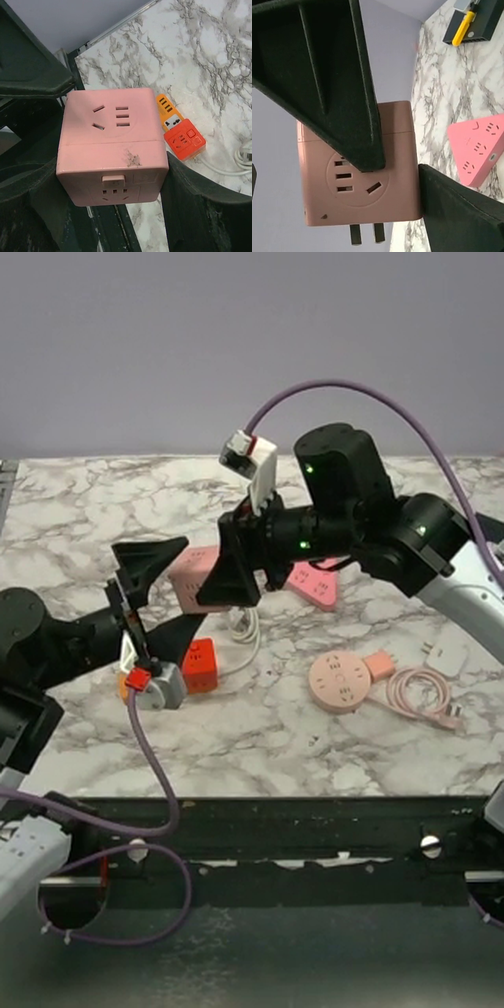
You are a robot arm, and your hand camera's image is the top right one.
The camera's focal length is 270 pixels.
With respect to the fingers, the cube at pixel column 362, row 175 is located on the right.
